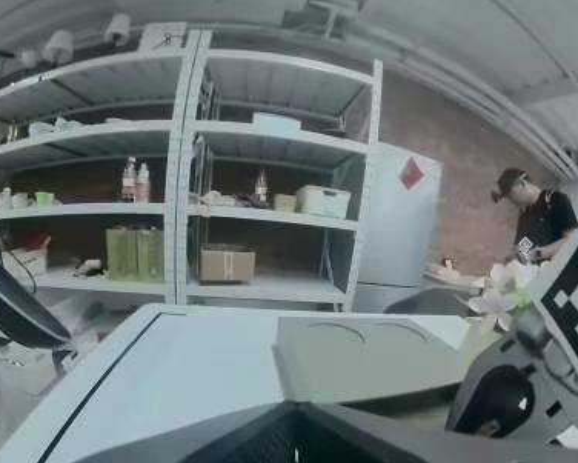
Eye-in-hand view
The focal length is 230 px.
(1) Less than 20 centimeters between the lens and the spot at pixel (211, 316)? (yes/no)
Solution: no
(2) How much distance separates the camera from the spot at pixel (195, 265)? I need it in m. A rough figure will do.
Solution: 1.53 meters
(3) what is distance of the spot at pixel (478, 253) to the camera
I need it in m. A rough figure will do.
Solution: 2.22 meters
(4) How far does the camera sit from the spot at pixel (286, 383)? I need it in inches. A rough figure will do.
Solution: 9 inches
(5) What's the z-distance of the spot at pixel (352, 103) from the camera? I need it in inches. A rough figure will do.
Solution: 61 inches
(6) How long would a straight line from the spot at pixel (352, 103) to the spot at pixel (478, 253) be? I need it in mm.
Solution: 2102 millimeters
